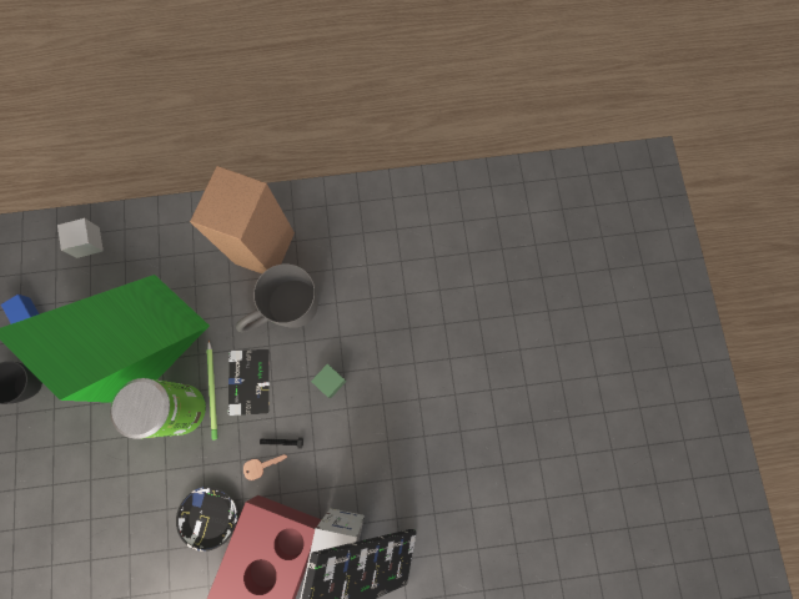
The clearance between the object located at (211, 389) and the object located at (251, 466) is 0.049 meters.
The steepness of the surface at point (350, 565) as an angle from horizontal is 64°.
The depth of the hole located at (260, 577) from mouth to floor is 0.031 meters.
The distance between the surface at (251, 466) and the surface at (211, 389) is 0.113 meters.
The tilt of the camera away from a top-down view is 12°.
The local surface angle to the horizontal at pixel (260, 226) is 90°.
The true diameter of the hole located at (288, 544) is 0.035 meters.
